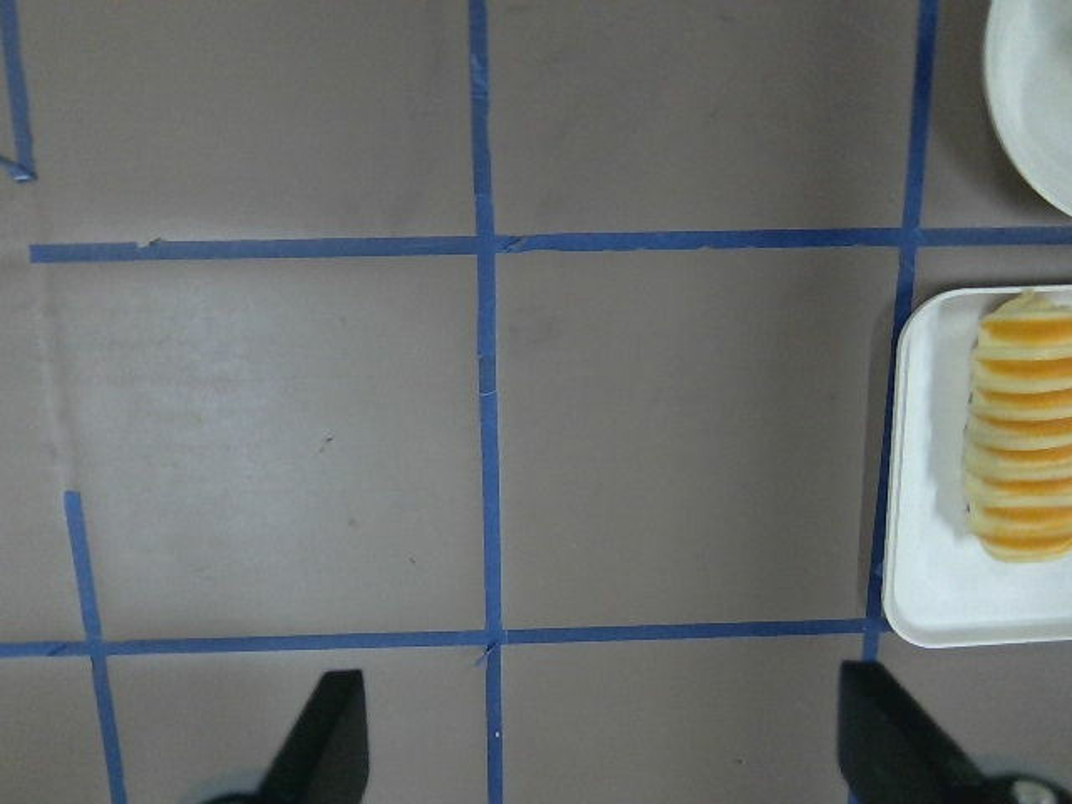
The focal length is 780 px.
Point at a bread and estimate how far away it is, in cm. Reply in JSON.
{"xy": [1017, 436], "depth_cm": 42.6}
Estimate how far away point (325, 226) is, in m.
0.43
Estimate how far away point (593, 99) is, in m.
0.42
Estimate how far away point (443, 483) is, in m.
0.46
